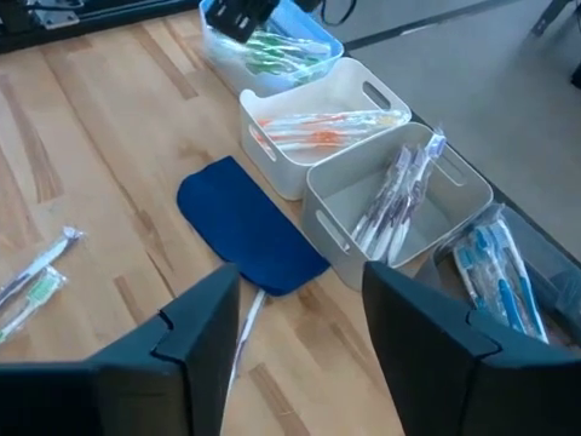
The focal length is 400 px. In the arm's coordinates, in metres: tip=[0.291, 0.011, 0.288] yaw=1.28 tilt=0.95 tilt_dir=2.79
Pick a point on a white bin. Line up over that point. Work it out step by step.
White bin: pixel (345, 177)
Going straight down, the gripper lands at: (256, 416)
Offset right in the image ≈ 0.102 m
Offset up in the image ≈ 0.269 m
Image right, in the arm's axes = (cos(yaw), sin(yaw)) = (cos(1.28), sin(1.28)) = (0.287, 0.958)
Image up, in the arm's axes = (-sin(yaw), cos(yaw)) = (-0.958, 0.287)
Move = offset right × image right + offset up × image up = 0.102 × (0.287, 0.958) + 0.269 × (-0.958, 0.287) = (-0.228, 0.175) m
Target = tip + move = (0.291, 0.011) + (-0.228, 0.175) = (0.063, 0.186) m
Length of the move = √((-0.228)² + 0.175²) = 0.287 m
Lined up to begin with (within 0.02 m)? 0.287 ≥ 0.02, so no
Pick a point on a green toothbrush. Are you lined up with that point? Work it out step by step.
Green toothbrush: pixel (50, 282)
Going straight down, the gripper lands at: (256, 416)
Offset right in the image ≈ -0.209 m
Offset up in the image ≈ 0.113 m
Image right, in the arm's axes = (cos(yaw), sin(yaw)) = (cos(1.28), sin(1.28)) = (0.287, 0.958)
Image up, in the arm's axes = (-sin(yaw), cos(yaw)) = (-0.958, 0.287)
Move = offset right × image right + offset up × image up = -0.209 × (0.287, 0.958) + 0.113 × (-0.958, 0.287) = (-0.168, -0.168) m
Target = tip + move = (0.291, 0.011) + (-0.168, -0.168) = (0.123, -0.157) m
Length of the move = √((-0.168)² + (-0.168)²) = 0.238 m
Lined up (within 0.02 m)? 0.238 ≥ 0.02, so no
